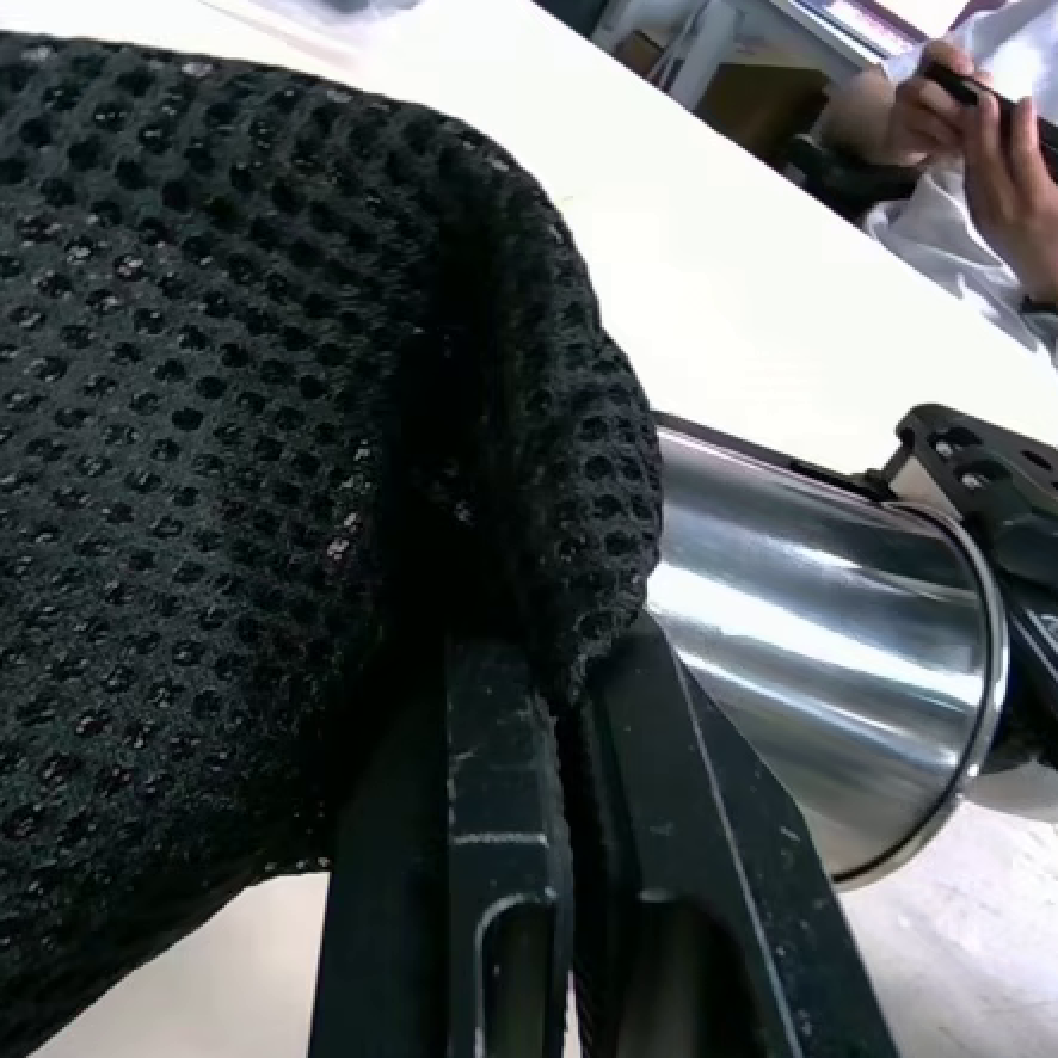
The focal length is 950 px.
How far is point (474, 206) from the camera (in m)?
0.083
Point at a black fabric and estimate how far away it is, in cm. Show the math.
Location: (134, 388)
Edges: (167, 56), (167, 939)
Apparent span = 939 - 56 = 883 px
Actual span ≈ 7.3 cm
Distance from the camera = focal length × actual span / apparent span = 950 × 7.3 / 883 = 7.9 cm
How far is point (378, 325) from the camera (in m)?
0.086
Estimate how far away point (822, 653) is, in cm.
11.3
